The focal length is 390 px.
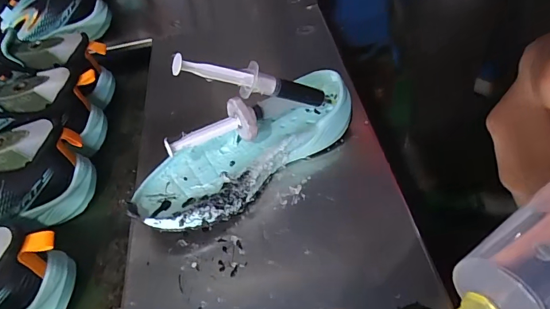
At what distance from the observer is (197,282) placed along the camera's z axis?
0.301 metres

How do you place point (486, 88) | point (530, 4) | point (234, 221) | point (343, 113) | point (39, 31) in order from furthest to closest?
point (486, 88)
point (530, 4)
point (39, 31)
point (343, 113)
point (234, 221)

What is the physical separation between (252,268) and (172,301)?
66 millimetres

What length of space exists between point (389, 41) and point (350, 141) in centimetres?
120.7

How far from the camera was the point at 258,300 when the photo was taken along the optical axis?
28.9 centimetres

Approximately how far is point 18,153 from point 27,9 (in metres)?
0.276

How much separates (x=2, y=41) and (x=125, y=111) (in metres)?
0.155

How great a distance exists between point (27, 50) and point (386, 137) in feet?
3.576

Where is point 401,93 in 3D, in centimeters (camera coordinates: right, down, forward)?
(42.9, -20.6, 134.0)

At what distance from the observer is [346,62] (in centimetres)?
142.1

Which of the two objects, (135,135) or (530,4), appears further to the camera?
(530,4)

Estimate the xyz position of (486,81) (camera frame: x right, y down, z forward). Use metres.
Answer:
(0.580, -0.201, 1.096)

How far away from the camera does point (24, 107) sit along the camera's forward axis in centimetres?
39.9

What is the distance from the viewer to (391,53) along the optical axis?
147.7 cm

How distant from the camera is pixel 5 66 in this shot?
1.430 feet

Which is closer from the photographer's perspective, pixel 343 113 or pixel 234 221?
pixel 234 221

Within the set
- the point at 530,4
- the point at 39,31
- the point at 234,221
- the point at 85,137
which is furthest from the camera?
the point at 530,4

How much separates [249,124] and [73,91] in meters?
0.218

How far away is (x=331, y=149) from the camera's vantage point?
0.374 meters

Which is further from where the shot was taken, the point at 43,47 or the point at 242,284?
the point at 43,47

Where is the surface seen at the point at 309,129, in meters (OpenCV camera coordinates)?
(0.032, -0.023, 0.359)

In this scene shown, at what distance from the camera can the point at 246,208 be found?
333 mm

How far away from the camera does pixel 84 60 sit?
0.457 meters
